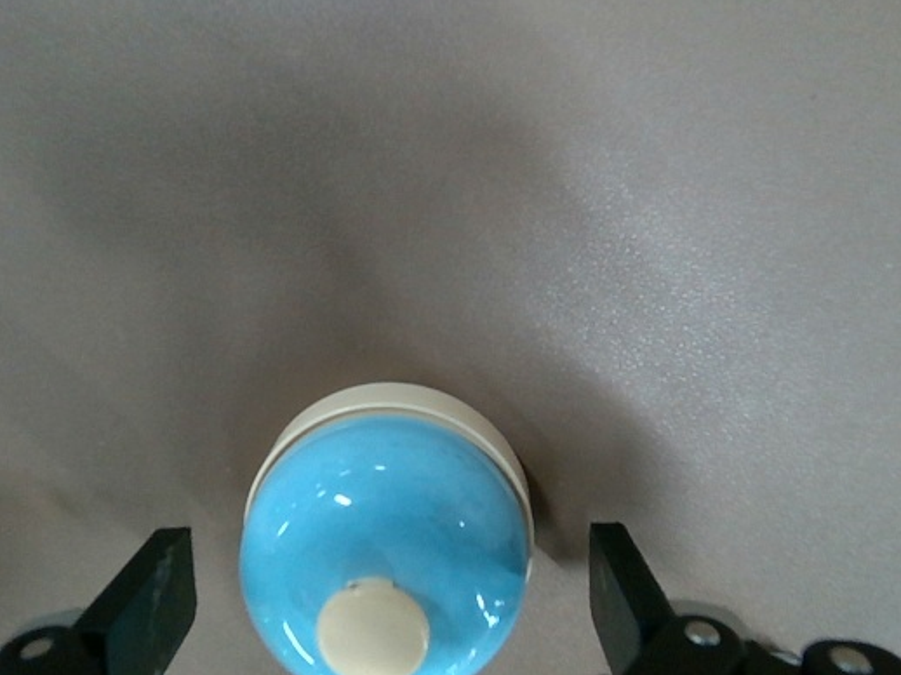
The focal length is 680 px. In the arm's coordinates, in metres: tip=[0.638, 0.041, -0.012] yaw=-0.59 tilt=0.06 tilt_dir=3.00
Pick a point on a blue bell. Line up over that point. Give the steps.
Blue bell: at (388, 576)
Where the gripper would land: (391, 536)
Gap right in the image ≈ 0.005 m
Gap up in the image ≈ 0.016 m, after correcting for the viewing angle (in raw pixels, the point is below the landing spot)
Image right, in the arm's axes = (cos(yaw), sin(yaw)) = (cos(-0.59), sin(-0.59)) = (0.831, -0.556)
Image up, in the arm's axes = (-sin(yaw), cos(yaw)) = (0.556, 0.831)
Move = gap right × image right + gap up × image up = 0.005 × (0.831, -0.556) + 0.016 × (0.556, 0.831) = (0.013, 0.011) m
Goal = tip + move = (0.638, 0.041) + (0.013, 0.011) = (0.651, 0.052) m
Distance to move = √(0.013² + 0.011²) = 0.017 m
Lined up to begin with (within 0.02 m)? 0.017 < 0.02, so yes
